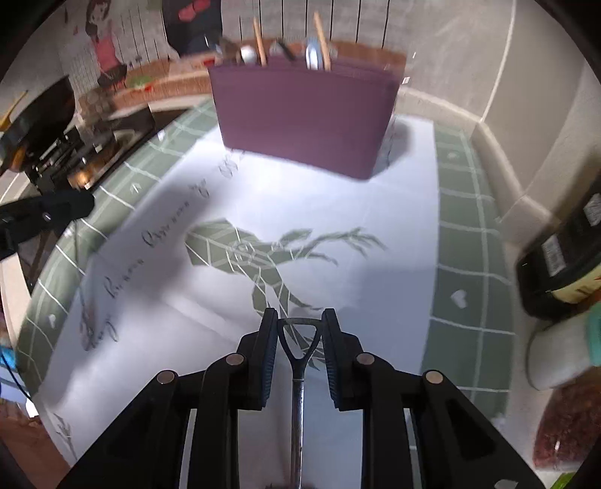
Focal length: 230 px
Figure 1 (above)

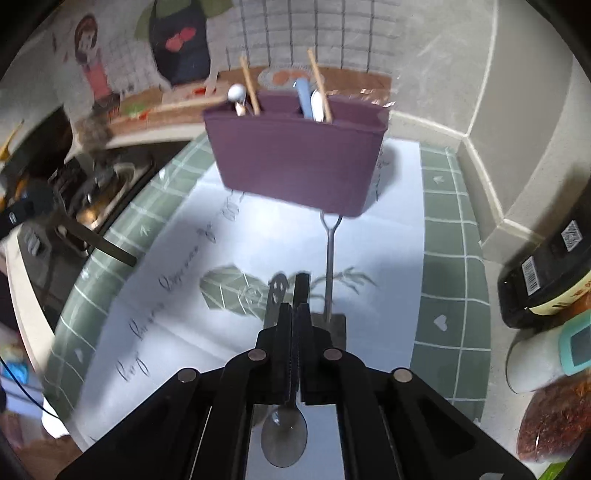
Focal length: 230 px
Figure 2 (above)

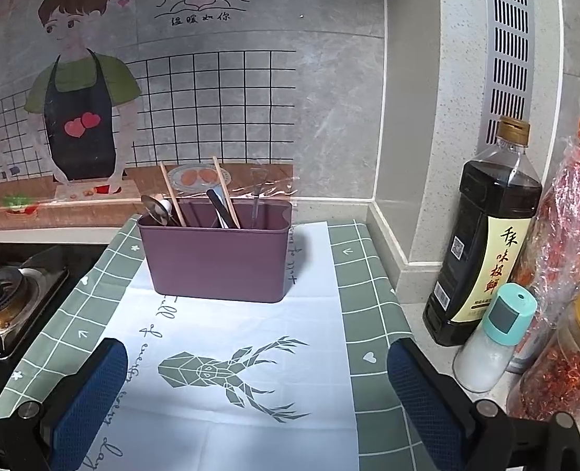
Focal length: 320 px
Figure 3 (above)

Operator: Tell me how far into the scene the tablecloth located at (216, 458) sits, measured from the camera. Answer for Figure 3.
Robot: About 227 mm.
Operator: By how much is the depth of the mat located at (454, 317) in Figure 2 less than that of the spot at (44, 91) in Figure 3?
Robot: 272 mm.
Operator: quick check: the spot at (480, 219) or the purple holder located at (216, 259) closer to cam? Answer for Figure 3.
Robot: The spot at (480, 219).
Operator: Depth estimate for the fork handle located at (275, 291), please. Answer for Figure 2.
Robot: About 203 mm.
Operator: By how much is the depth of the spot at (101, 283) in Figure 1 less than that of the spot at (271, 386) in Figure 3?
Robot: 149 mm.
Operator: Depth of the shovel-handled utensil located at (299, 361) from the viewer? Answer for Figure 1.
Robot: About 121 mm.
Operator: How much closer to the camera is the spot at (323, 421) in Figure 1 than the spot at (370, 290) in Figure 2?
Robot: 85 mm.
